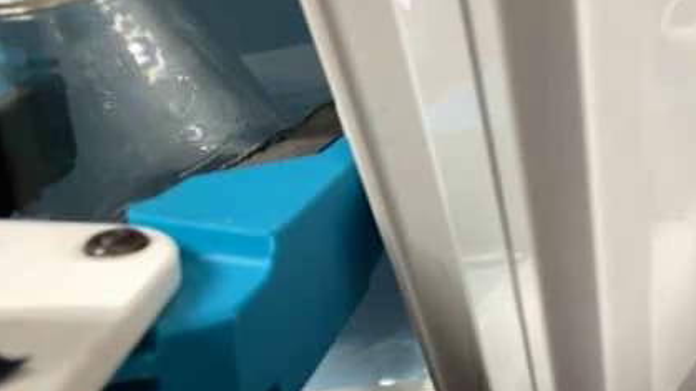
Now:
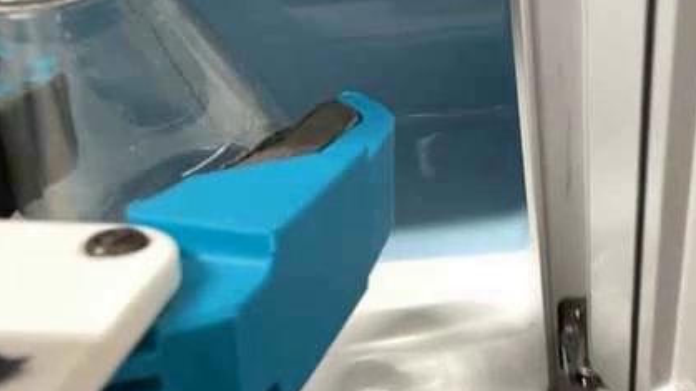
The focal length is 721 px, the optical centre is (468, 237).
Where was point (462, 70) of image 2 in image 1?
hidden
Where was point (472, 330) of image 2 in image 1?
out of view
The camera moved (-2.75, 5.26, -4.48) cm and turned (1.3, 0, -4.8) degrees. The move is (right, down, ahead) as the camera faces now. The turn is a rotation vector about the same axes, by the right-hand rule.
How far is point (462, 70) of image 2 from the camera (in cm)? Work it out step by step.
Match in image 1: hidden, so can't triangulate
Depth by eye ≈ 41.5 cm
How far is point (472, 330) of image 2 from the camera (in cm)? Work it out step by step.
Match in image 1: out of view, so can't triangulate
Depth by eye ≈ 29.5 cm
